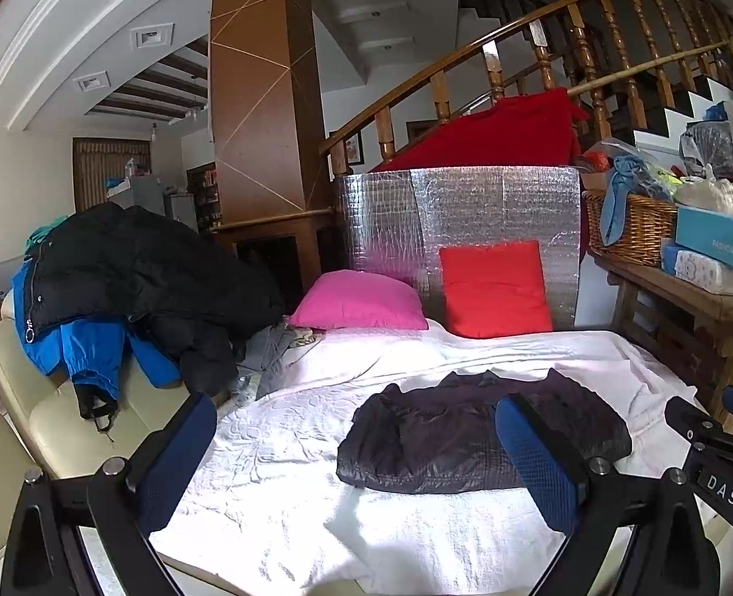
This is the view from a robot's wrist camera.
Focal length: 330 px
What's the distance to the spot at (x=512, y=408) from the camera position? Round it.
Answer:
Depth: 4 in.
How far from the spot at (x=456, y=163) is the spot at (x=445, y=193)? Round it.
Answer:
That's roughly 5 in.
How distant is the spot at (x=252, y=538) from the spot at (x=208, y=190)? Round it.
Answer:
Approximately 205 in.
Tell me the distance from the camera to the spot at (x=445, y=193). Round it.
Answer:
Close to 48 in.
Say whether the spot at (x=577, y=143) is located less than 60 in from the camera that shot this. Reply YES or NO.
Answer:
YES.
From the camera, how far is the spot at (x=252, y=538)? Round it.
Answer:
Roughly 15 in from the viewpoint.
